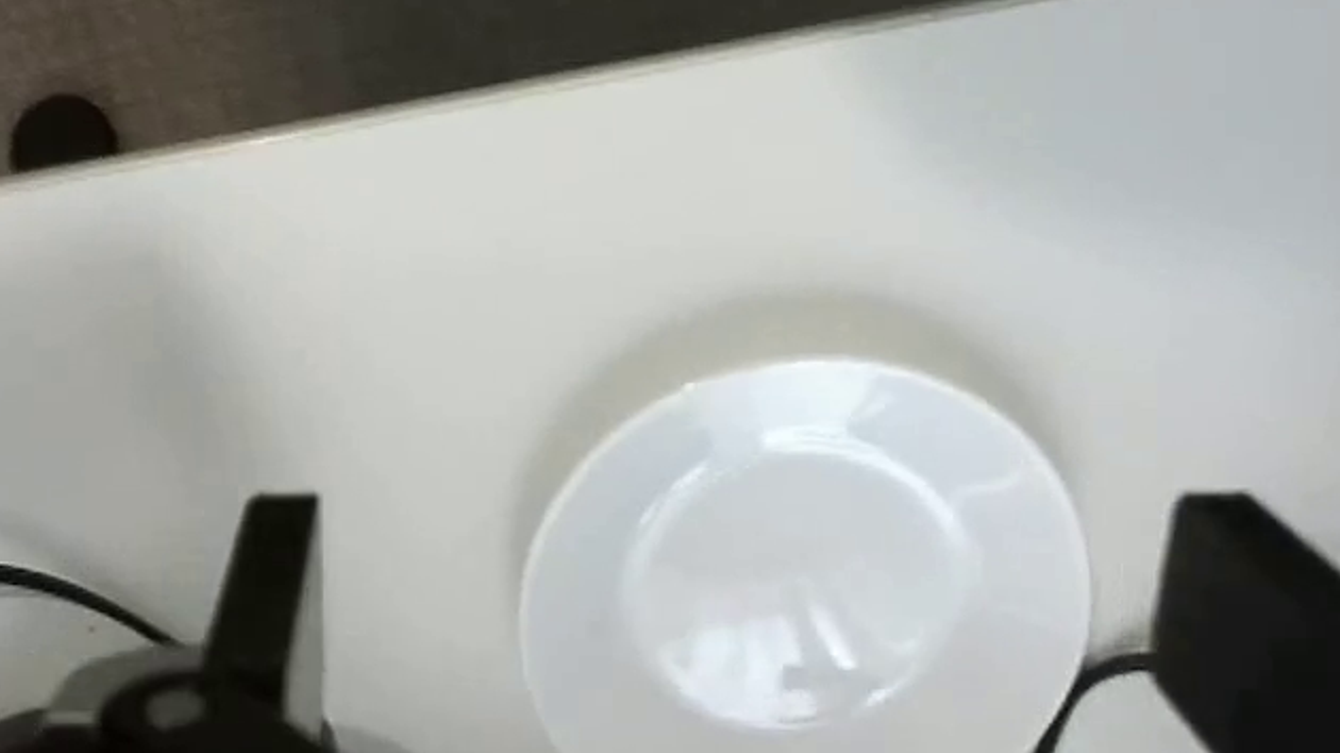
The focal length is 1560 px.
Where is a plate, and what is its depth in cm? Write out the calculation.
Location: (807, 592)
Edge pixels: (522, 624), (1089, 594)
Apparent size = √((1089 - 522)² + (624 - 594)²) = 568 px
True size ≈ 16.6 cm
Depth = focal length × true size / apparent size = 1560 × 16.6 / 568 = 45.6 cm
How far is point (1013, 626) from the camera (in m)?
0.465
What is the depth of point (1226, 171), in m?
0.432
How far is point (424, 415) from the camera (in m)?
0.467
